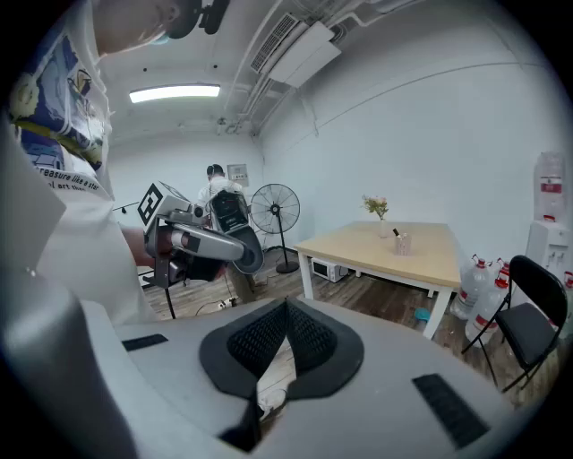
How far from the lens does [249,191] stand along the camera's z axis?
312.1 centimetres

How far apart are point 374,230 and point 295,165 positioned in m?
1.79

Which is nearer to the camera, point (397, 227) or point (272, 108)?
point (397, 227)

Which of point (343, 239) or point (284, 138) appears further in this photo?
point (284, 138)

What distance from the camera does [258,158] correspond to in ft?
10.36

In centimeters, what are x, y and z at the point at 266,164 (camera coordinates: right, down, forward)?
(-52.3, -157.8, 311.0)

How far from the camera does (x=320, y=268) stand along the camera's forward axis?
1.83m

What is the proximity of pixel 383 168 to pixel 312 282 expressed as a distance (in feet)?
5.35

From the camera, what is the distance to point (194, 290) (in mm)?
1913

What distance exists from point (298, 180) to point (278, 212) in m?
0.72

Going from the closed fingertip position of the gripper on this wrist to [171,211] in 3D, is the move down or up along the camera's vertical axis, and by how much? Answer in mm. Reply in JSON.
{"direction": "up", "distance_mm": 79}

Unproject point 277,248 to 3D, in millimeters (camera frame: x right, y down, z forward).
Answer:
(-254, 519, 3498)

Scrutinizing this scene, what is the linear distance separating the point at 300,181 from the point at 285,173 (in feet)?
1.61

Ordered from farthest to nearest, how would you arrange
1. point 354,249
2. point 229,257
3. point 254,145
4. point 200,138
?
point 254,145 → point 200,138 → point 354,249 → point 229,257

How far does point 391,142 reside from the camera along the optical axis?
1.01 meters

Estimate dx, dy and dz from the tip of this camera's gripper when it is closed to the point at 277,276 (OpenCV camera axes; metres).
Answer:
(-0.163, 0.713, 1.994)

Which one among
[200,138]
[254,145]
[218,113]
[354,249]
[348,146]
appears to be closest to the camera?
[354,249]

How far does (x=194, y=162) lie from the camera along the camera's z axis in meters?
2.41

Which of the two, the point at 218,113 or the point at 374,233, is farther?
the point at 218,113

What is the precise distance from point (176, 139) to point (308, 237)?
3490mm

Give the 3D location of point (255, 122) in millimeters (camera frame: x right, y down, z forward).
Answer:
(-733, -2434, 2581)

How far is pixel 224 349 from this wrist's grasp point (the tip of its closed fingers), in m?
0.07

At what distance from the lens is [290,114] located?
203.2cm

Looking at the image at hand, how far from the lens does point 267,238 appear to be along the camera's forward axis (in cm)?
341.1

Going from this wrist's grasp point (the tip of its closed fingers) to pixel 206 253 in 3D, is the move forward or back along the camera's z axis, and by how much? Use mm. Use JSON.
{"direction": "forward", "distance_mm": 49}

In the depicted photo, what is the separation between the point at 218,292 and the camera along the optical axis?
181.7 centimetres

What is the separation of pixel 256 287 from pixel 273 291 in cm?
31.2
